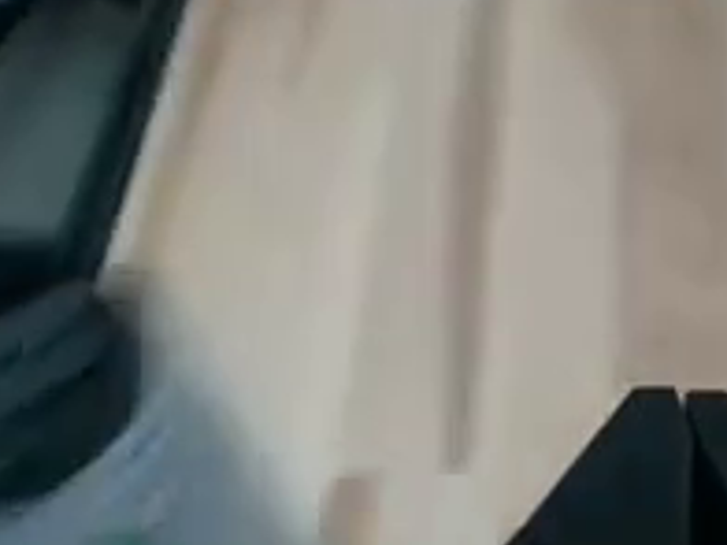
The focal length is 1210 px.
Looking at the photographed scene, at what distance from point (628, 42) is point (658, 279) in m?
0.12

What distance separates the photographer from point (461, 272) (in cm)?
41.2

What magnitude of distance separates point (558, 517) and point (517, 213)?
1.145ft

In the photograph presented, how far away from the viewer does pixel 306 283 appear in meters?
0.43

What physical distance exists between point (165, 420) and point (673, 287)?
8.49 inches

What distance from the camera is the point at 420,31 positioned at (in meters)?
0.49

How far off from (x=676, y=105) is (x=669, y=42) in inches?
1.37

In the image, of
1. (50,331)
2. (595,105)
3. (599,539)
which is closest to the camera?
(599,539)

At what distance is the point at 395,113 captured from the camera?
0.47 metres

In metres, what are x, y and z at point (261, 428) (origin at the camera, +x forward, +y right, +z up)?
(0.396, -0.030, -0.050)

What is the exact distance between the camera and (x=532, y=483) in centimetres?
35.8

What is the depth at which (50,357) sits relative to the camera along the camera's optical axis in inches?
8.92

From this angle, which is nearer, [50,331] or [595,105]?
[50,331]

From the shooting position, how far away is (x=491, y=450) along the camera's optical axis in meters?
0.37

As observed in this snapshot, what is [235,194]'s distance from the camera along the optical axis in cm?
46.3

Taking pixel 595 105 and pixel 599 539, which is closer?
pixel 599 539

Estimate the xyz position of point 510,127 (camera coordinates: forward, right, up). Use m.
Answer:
(0.447, 0.056, 0.054)

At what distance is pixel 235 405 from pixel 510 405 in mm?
91

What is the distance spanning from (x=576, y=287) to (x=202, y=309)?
131 millimetres

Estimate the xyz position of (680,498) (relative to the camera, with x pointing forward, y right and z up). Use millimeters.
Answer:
(80, 22, -15)

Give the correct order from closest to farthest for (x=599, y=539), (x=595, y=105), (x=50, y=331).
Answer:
1. (x=599, y=539)
2. (x=50, y=331)
3. (x=595, y=105)

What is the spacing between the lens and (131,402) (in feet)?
0.71
